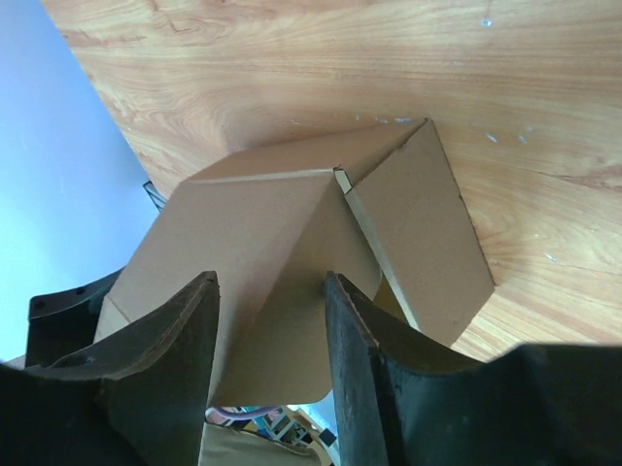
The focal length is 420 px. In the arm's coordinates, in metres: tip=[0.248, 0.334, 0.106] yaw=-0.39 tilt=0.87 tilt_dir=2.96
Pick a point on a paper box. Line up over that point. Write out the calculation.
Paper box: pixel (342, 203)
Going straight down, the gripper lands at: (256, 279)
Error right in the image ≈ 0.000 m
Error up in the image ≈ 0.008 m
Image right, in the arm's axes = (cos(yaw), sin(yaw)) = (cos(-0.39), sin(-0.39)) = (0.925, -0.380)
Image up, in the arm's axes = (-sin(yaw), cos(yaw)) = (0.380, 0.925)
Move = error right · image right + error up · image up = 0.000 · (0.925, -0.380) + 0.008 · (0.380, 0.925) = (0.003, 0.007) m
Target = tip + move = (0.248, 0.334) + (0.003, 0.007) = (0.251, 0.341) m
Length of the move = √(0.003² + 0.007²) = 0.008 m
Already lined up (within 0.02 m)? 0.008 < 0.02, so yes
